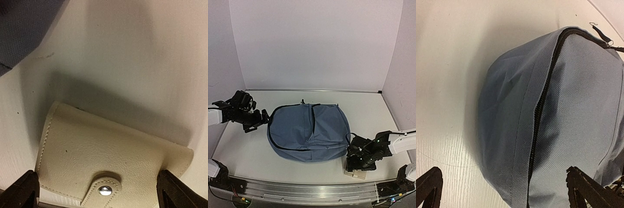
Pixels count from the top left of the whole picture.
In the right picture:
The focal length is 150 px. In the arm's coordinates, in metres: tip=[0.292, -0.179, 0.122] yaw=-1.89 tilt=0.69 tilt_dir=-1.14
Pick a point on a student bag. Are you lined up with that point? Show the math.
Student bag: pixel (575, 95)
Where the gripper would land if lowered straight down: (462, 138)
Gap right in the image ≈ 0.067 m
Gap up in the image ≈ 0.056 m
Image right, in the arm's axes = (cos(yaw), sin(yaw)) = (cos(-1.89), sin(-1.89)) = (-0.314, -0.949)
Image up, in the arm's axes = (-sin(yaw), cos(yaw)) = (0.949, -0.314)
Move = gap right * image right + gap up * image up = 0.067 * (-0.314, -0.949) + 0.056 * (0.949, -0.314) = (0.032, -0.081) m
Goal = tip + move = (0.292, -0.179) + (0.032, -0.081) = (0.324, -0.260) m
Length of the move = sqrt(0.032^2 + (-0.081)^2) = 0.087 m
Lined up (within 0.02 m)? 0.087 >= 0.02, so no
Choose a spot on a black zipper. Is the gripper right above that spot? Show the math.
Black zipper: pixel (542, 104)
Where the gripper would land if lowered straight down: (462, 138)
Gap right in the image ≈ 0.035 m
Gap up in the image ≈ 0.048 m
Image right, in the arm's axes = (cos(yaw), sin(yaw)) = (cos(-1.89), sin(-1.89)) = (-0.314, -0.949)
Image up, in the arm's axes = (-sin(yaw), cos(yaw)) = (0.949, -0.314)
Move = gap right * image right + gap up * image up = 0.035 * (-0.314, -0.949) + 0.048 * (0.949, -0.314) = (0.035, -0.048) m
Goal = tip + move = (0.292, -0.179) + (0.035, -0.048) = (0.327, -0.227) m
Length of the move = sqrt(0.035^2 + (-0.048)^2) = 0.059 m
Lined up (within 0.02 m)? 0.059 >= 0.02, so no
